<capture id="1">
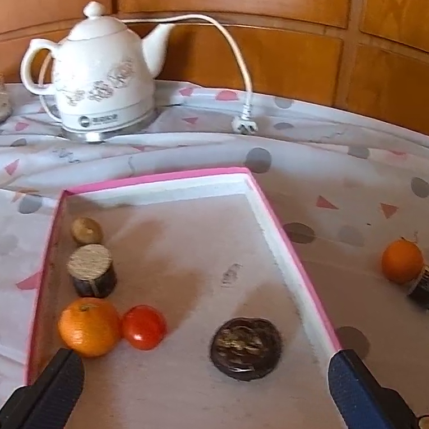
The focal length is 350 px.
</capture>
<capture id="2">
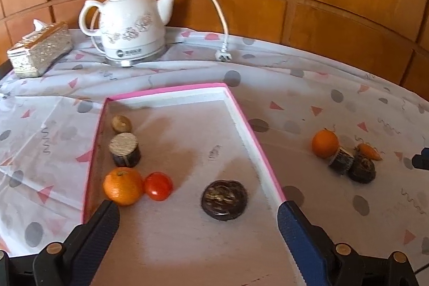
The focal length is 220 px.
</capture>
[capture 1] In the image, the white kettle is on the left.
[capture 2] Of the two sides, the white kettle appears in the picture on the left.
